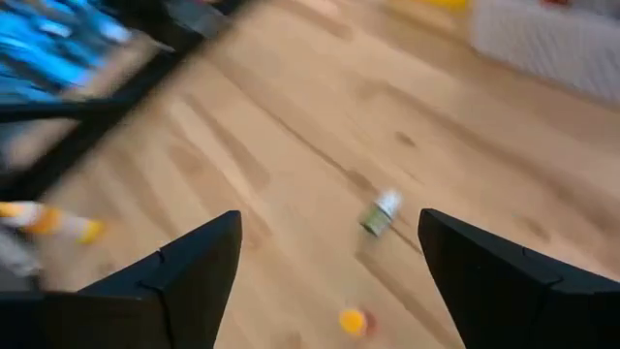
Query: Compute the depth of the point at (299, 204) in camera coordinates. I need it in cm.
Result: 35.1 cm
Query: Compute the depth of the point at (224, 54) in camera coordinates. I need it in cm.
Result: 50.3 cm
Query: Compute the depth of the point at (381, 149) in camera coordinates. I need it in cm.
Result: 34.7 cm
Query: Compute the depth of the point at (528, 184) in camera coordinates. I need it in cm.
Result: 28.5 cm
